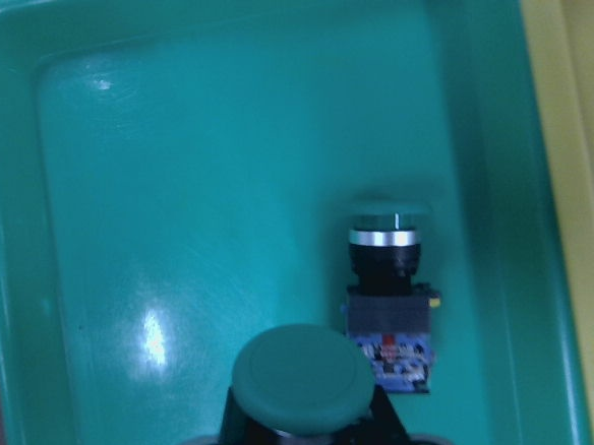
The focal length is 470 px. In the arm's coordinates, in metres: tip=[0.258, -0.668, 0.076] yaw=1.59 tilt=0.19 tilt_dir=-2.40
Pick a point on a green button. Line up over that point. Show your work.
Green button: at (301, 382)
Where the gripper would land: (305, 414)
Error right in the picture: about 0.000 m
Error up in the picture: about 0.018 m
Picture right, in the arm's axes = (cos(yaw), sin(yaw)) = (cos(1.59), sin(1.59)) = (-0.019, 1.000)
Picture up, in the arm's axes = (-sin(yaw), cos(yaw)) = (-1.000, -0.019)
Move = error right * picture right + error up * picture up = 0.000 * (-0.019, 1.000) + 0.018 * (-1.000, -0.019) = (-0.018, 0.000) m
New position = tip + move = (0.258, -0.668) + (-0.018, 0.000) = (0.240, -0.668) m
Distance to move = sqrt((-0.018)^2 + 0.000^2) = 0.018 m
Already lined up (within 0.02 m)? 0.018 < 0.02, so yes
